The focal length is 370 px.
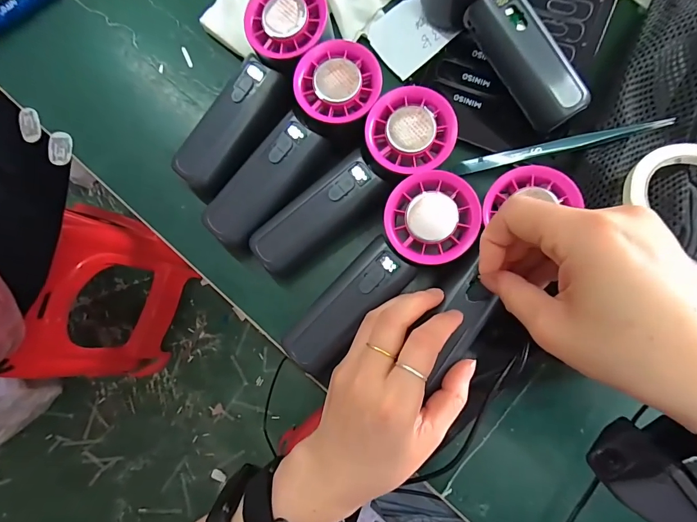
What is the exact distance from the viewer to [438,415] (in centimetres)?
22.0

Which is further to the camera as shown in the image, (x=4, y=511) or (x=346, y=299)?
(x=4, y=511)

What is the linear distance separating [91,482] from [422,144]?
3.828 feet

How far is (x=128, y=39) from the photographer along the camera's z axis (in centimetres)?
31.2

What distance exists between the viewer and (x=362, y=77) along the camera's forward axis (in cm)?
25.0

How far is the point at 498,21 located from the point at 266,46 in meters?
0.160

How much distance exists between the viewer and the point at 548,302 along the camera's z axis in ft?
0.575

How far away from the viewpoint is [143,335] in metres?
0.820

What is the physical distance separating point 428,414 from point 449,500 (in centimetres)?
8.4

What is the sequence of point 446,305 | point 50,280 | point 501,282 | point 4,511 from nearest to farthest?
point 501,282 < point 446,305 < point 50,280 < point 4,511

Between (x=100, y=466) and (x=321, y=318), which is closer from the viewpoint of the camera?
(x=321, y=318)

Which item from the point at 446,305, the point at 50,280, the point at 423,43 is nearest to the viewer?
the point at 446,305

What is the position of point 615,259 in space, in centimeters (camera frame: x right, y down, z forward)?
(10.4, 0.0, 14.7)

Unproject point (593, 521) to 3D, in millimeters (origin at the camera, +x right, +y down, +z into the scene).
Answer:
(159, 171, 241)

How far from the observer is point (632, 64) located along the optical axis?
258 mm

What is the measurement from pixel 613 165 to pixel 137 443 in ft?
3.684

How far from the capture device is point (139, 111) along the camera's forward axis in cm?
30.9

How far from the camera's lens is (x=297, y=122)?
0.254m

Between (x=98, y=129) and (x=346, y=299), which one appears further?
(x=98, y=129)

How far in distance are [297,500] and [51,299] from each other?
594 mm

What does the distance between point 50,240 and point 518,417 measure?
606mm

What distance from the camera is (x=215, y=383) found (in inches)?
37.73

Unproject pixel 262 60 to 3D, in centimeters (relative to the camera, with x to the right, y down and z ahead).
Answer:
(-6.1, -14.1, 26.1)
